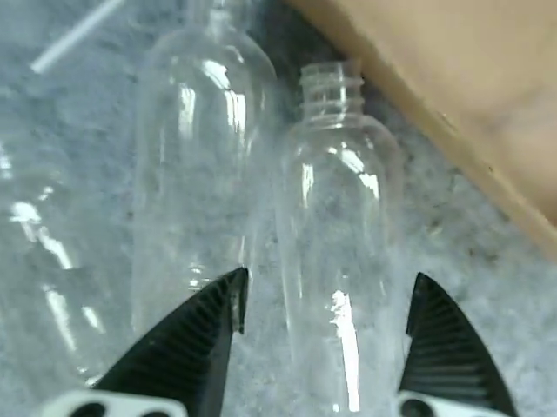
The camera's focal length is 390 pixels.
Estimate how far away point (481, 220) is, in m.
0.152
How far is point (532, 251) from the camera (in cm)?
15.5
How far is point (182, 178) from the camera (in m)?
0.147
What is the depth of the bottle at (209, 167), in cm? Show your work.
Real span: about 4.8 cm
Endpoints: (137, 163), (266, 171)
Span in pixels = sqrt((266 - 137)^2 + (171 - 163)^2) = 129 px
Distance = focal length * real span / span in pixels = 390 * 4.8 / 129 = 14.5 cm
